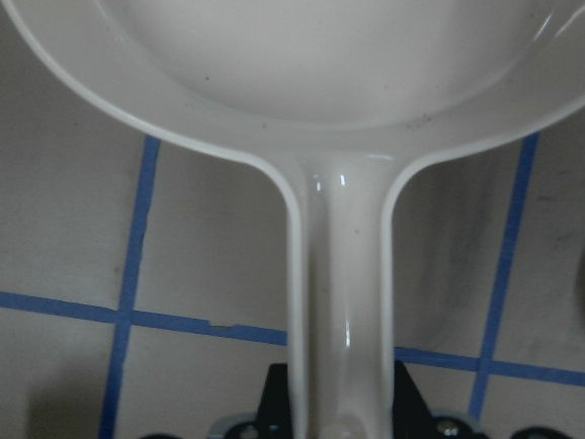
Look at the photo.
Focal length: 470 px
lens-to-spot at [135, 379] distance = 31 centimetres
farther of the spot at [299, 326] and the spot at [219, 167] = the spot at [219, 167]
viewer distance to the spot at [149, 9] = 20 centimetres
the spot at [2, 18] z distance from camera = 29 centimetres
